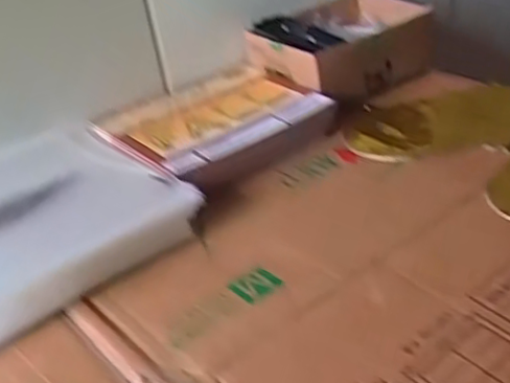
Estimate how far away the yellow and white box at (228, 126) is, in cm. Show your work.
Endpoints: (92, 129), (335, 103)
Physical size ~ 25.1 cm
Size in pixels = sqrt((335 - 92)**2 + (129 - 103)**2) = 244 px
Focal length ~ 680 px
Distance = focal length * physical size / size in pixels = 680 * 25.1 / 244 = 70.0 cm
